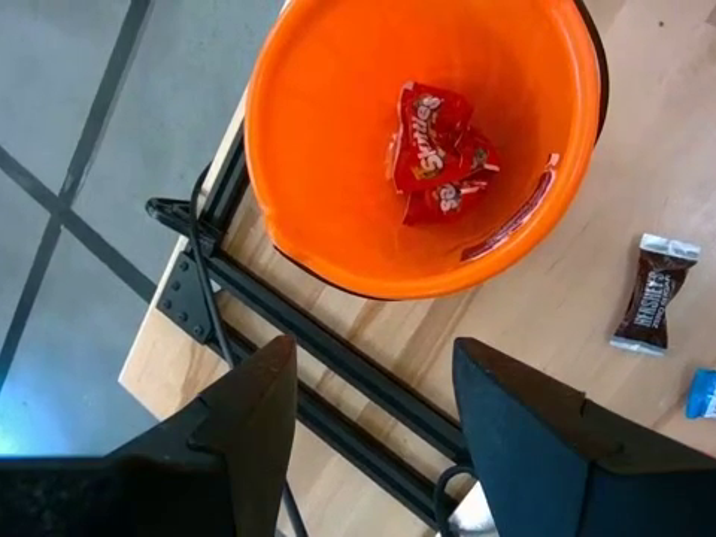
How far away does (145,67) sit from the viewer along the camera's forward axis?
145.6cm

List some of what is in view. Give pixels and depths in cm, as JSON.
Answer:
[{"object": "orange bucket", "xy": [328, 149], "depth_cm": 30.1}]

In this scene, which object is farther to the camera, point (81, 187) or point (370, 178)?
point (81, 187)

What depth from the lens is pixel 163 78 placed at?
1.436m

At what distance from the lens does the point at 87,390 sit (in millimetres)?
1679

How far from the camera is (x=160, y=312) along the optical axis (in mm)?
443

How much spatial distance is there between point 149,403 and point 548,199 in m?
0.421

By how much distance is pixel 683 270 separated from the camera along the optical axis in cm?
29.7

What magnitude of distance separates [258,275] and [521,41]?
267mm

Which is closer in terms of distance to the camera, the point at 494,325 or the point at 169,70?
the point at 494,325

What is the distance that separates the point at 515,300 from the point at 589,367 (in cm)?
6.5

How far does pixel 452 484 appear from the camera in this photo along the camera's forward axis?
35.8cm

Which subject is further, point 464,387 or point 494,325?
point 494,325

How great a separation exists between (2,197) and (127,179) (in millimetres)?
650

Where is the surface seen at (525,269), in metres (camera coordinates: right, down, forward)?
(0.115, 0.001, 0.340)

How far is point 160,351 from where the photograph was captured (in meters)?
0.455

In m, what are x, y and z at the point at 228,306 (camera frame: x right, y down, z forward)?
(-0.114, 0.033, 0.419)

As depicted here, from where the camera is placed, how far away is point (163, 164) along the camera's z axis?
1460 millimetres
